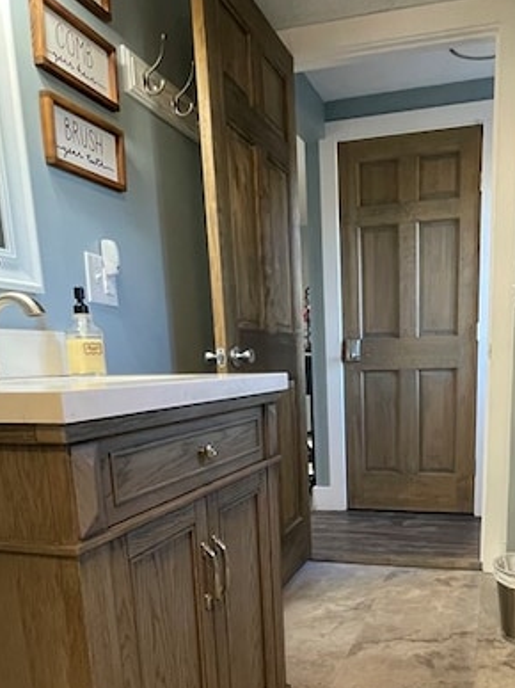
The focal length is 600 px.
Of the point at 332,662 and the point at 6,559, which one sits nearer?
the point at 6,559

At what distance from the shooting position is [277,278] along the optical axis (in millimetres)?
2428

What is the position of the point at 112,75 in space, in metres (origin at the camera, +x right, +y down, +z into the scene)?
(-0.36, -0.67, 1.93)

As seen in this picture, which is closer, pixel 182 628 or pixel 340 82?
pixel 182 628

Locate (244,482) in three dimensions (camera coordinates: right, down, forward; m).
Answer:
(-0.02, 0.28, 1.19)

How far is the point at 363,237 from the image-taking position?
3.56 meters

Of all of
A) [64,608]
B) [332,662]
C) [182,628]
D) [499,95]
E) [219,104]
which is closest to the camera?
[64,608]

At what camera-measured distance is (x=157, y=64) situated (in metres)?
2.15

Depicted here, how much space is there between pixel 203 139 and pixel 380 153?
192 cm

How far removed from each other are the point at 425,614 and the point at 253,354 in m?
1.10

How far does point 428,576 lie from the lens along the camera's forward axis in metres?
2.36

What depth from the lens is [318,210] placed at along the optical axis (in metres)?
3.61

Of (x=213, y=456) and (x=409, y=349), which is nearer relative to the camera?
(x=213, y=456)

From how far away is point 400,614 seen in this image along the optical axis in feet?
6.49

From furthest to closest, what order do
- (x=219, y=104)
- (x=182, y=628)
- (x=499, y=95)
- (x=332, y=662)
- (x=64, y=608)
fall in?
1. (x=499, y=95)
2. (x=219, y=104)
3. (x=332, y=662)
4. (x=182, y=628)
5. (x=64, y=608)

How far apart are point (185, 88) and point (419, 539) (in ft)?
6.98

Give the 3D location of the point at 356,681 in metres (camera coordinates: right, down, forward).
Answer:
(0.28, 0.96, 1.52)

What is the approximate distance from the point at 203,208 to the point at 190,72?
42 centimetres

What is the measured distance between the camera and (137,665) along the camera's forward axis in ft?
2.66

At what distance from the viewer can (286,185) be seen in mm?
2585

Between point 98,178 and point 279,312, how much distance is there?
0.83 meters

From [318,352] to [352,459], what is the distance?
0.65 m

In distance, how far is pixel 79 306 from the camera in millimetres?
1571
